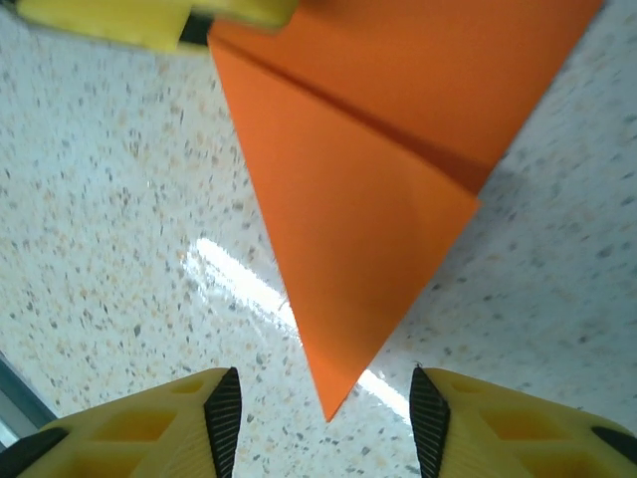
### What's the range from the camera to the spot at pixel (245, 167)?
14.9 centimeters.

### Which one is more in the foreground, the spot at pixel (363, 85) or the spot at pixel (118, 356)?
The spot at pixel (363, 85).

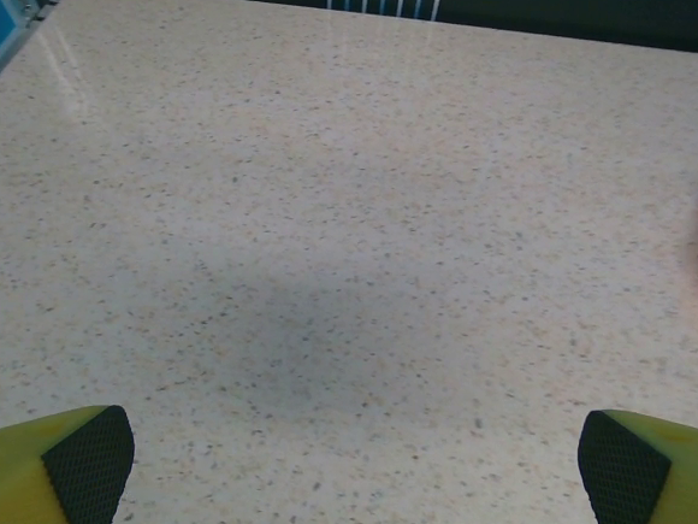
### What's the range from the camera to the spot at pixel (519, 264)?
32.3 centimeters.

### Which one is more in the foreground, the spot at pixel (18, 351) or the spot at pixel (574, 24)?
The spot at pixel (18, 351).

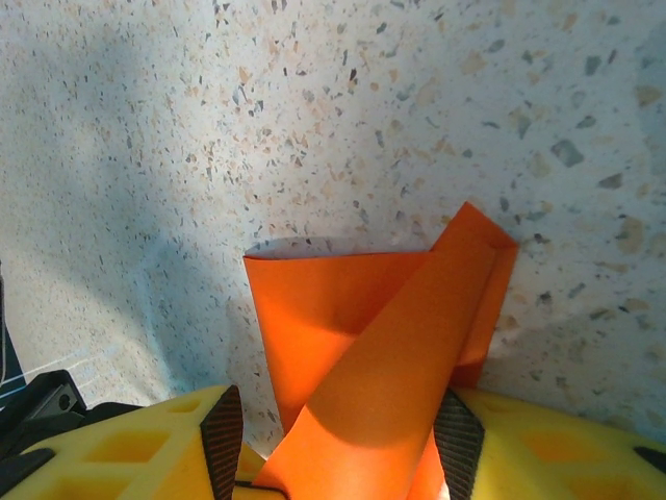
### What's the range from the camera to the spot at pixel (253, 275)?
12.5 centimeters.

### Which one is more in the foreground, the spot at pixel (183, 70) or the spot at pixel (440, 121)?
The spot at pixel (440, 121).

